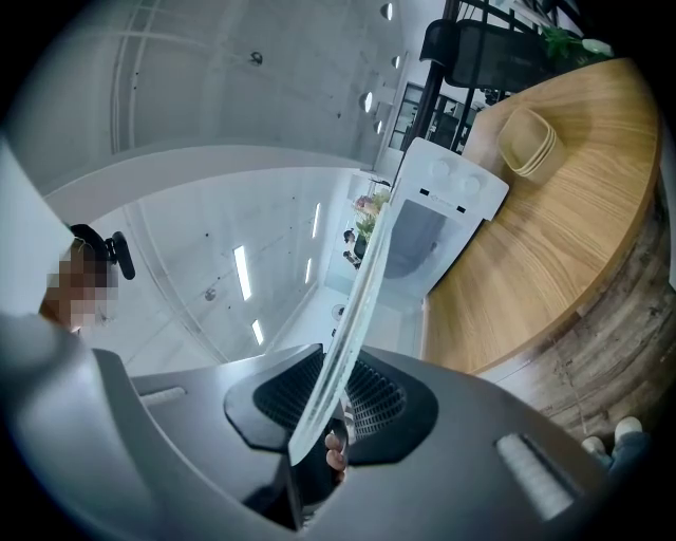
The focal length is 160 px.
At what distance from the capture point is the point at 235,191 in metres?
2.435

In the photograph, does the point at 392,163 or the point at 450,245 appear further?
the point at 392,163

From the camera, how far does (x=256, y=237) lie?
3.366 meters

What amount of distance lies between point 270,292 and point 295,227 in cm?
208.0

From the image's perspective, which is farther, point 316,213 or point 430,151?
point 316,213

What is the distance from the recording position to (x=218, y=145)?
77.4cm

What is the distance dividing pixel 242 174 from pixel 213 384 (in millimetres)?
3388

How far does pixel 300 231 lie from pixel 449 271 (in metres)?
4.885

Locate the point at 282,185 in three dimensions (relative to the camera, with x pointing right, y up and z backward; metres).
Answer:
(-1.316, 1.974, -3.436)

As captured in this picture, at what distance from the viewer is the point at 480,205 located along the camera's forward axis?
272mm

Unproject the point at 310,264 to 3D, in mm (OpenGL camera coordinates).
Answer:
(-1064, 135, -6030)

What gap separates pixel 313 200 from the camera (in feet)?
15.420

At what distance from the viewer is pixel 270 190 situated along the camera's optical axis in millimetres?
3192

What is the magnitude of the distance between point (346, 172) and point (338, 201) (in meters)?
0.959

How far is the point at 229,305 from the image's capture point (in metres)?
3.217

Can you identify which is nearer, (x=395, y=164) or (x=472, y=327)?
(x=472, y=327)

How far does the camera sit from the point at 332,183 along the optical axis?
16.244 feet

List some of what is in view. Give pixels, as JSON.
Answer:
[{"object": "plate", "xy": [355, 317]}]
